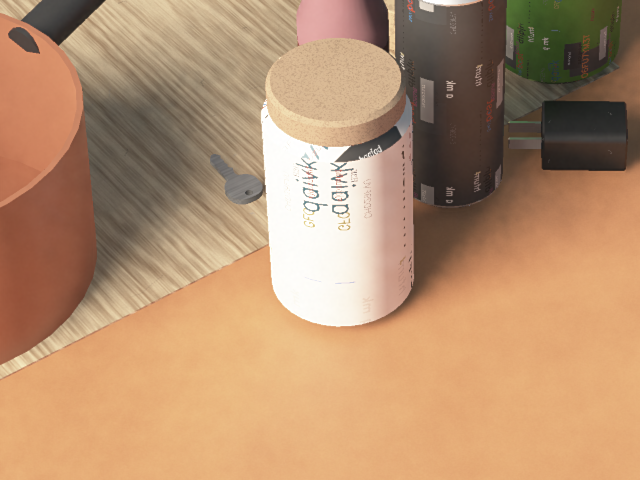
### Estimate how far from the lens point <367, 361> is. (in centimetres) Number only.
114

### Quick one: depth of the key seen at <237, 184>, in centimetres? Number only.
122

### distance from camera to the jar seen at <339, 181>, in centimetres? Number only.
108

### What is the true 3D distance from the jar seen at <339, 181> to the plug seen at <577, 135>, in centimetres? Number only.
18

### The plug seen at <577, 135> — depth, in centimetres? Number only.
121

